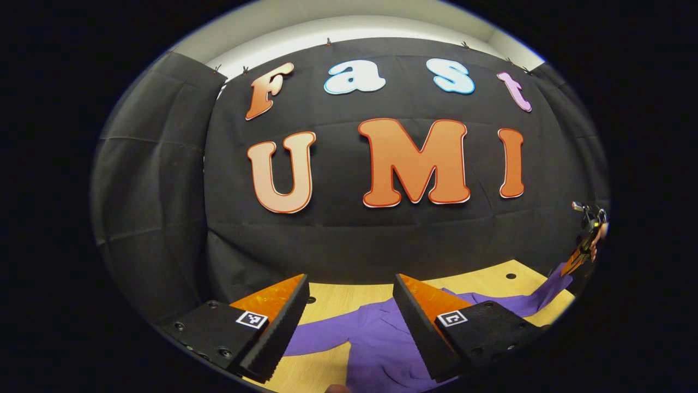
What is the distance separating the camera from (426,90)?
49.3cm

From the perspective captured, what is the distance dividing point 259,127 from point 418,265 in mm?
976

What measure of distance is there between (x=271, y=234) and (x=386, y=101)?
0.79 m

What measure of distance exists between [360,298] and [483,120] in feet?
3.10

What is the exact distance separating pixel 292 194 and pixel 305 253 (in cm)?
29.4

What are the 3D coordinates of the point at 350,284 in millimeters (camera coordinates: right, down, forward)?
(3, 434, 708)

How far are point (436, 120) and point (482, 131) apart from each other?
20.3cm

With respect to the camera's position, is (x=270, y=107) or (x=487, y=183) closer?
(x=487, y=183)

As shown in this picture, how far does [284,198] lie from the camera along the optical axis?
0.67 meters

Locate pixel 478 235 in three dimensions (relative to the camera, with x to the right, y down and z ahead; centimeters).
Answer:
(53.0, 16.7, 56.1)

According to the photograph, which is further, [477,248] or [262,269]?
[262,269]

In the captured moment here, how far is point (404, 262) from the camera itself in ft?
2.11

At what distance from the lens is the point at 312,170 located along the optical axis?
63.1 centimetres

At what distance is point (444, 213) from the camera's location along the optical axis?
57.1cm

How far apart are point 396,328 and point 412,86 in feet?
3.12

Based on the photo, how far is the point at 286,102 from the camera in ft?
2.03

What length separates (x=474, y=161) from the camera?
50.3cm

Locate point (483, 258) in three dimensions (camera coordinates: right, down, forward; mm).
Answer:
(625, 311, 593)

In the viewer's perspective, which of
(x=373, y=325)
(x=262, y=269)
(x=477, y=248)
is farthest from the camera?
(x=262, y=269)

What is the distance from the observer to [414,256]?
2.072ft

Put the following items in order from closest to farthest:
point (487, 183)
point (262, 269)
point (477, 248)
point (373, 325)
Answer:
point (373, 325) < point (487, 183) < point (477, 248) < point (262, 269)

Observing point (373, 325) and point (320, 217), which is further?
point (320, 217)

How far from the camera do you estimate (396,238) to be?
62.3cm
